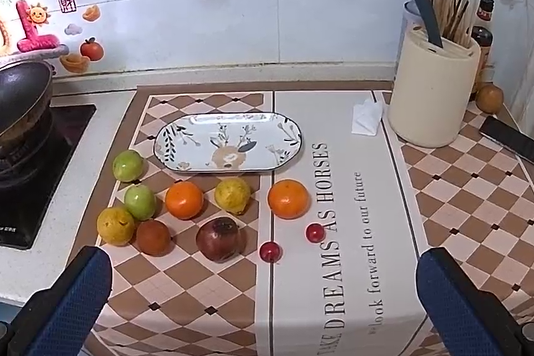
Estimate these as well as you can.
Operator: If the phone rolls and bumps the tissue, does the tissue get pushed left or right as the camera sees it?
Robot: Left.
Operator: To tow the pomegranate farther from the phone, which way should the robot drag it, right or left?
Robot: Left.
Operator: If the tissue tows the pomegranate behind it, which way is the pair heading in the image, left or right?
Robot: Right.
Operator: Sweeping a ruler's edge bottom-to-top across the picture, which object does it meet first, the phone or the pomegranate?
Robot: The pomegranate.
